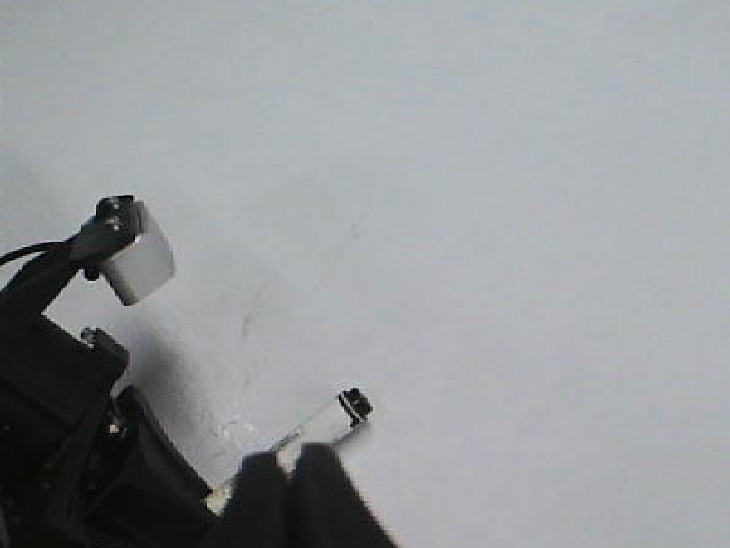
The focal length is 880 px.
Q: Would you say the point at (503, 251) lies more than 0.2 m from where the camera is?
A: yes
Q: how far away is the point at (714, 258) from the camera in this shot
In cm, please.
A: ~35.6 cm
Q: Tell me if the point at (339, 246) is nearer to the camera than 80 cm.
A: yes
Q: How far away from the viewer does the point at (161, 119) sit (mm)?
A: ~547 mm
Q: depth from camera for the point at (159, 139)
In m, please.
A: ~0.538 m
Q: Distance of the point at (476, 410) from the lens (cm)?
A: ~36.9 cm
